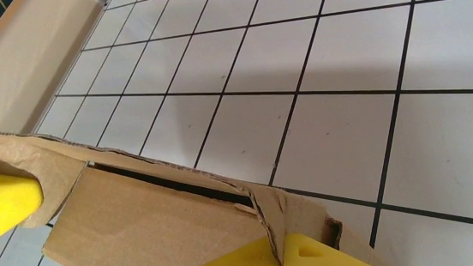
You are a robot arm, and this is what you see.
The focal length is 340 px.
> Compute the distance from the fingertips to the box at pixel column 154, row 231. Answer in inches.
The gap between the jaw tips and the box at pixel column 154, row 231 is about 2.9 inches.
